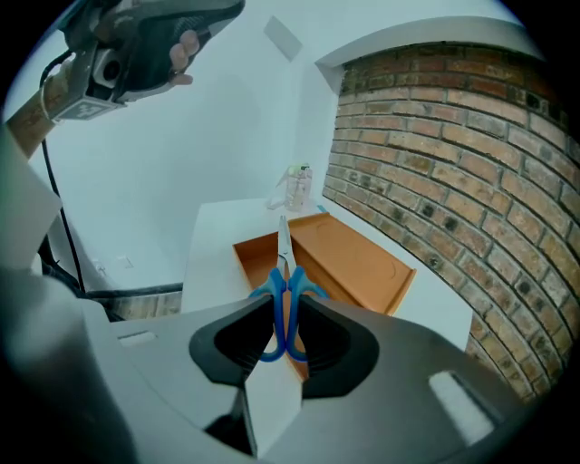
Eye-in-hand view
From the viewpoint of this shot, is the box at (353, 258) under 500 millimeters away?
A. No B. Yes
B
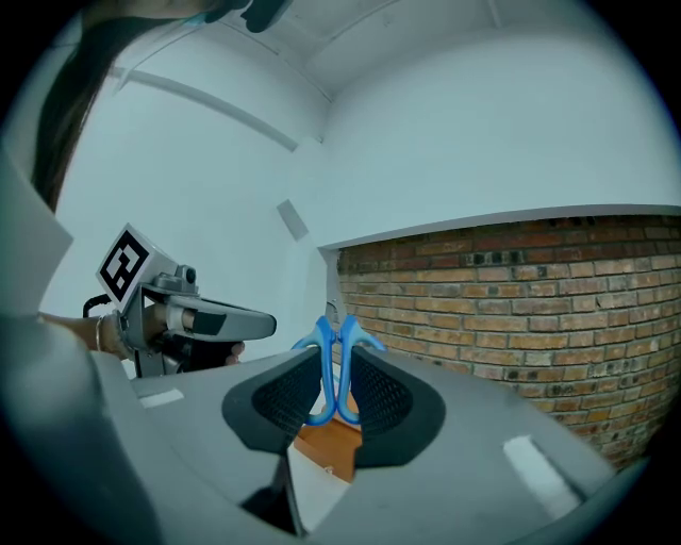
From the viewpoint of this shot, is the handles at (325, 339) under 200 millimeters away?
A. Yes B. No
A
